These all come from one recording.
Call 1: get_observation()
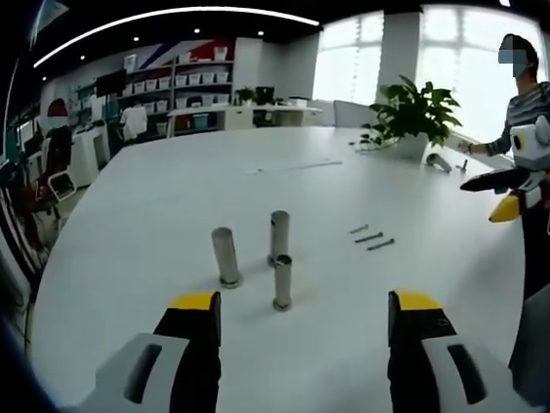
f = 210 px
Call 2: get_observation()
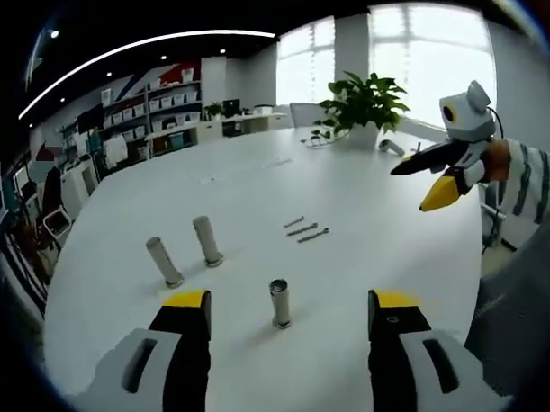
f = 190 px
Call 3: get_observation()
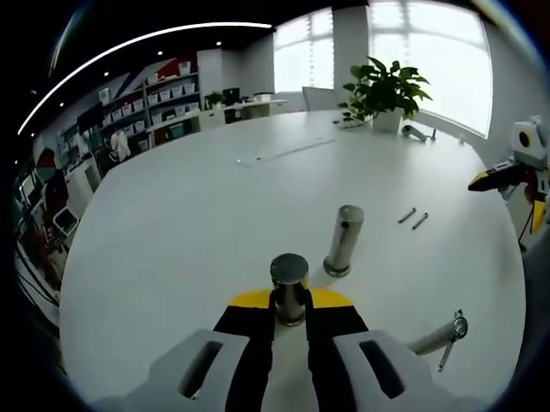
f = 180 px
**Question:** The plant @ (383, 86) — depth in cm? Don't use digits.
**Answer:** fifty-seven centimetres

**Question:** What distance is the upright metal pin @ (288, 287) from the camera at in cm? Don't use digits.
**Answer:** nine centimetres

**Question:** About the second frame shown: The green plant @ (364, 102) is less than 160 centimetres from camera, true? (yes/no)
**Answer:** yes

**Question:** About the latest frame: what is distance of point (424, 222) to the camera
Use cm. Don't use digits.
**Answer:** twenty centimetres

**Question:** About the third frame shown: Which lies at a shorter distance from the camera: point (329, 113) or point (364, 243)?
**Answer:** point (364, 243)

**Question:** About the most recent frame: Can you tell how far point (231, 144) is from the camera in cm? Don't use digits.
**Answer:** fifty centimetres

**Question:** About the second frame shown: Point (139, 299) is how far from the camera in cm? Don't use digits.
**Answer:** seventeen centimetres

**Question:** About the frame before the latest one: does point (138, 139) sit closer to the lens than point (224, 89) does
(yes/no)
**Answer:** yes

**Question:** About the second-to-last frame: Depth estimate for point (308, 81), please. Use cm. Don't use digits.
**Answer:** three hundred one centimetres

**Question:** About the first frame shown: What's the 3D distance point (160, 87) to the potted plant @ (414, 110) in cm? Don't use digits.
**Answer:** five hundred thirty-seven centimetres

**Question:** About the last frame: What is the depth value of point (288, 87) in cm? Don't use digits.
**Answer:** three hundred thirty centimetres

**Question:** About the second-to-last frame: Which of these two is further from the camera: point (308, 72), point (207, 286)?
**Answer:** point (308, 72)

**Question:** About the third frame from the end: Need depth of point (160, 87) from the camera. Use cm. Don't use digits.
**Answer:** three hundred ninety centimetres

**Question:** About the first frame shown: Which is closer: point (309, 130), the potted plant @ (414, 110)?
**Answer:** the potted plant @ (414, 110)

